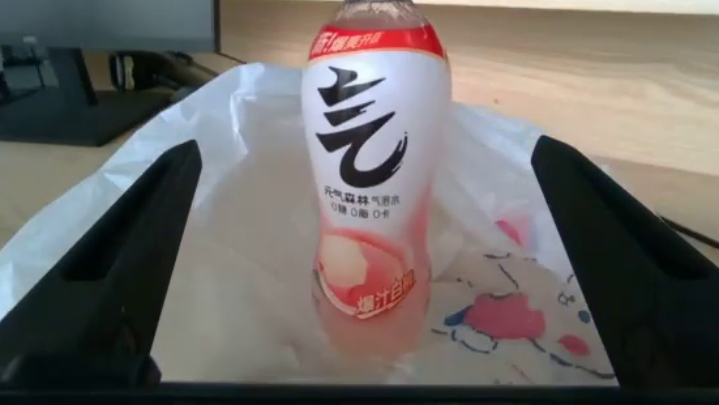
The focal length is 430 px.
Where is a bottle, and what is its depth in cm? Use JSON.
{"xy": [376, 73], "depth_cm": 15.9}
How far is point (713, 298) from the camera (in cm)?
6.8
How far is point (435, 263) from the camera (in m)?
0.298
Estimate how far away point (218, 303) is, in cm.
19.7
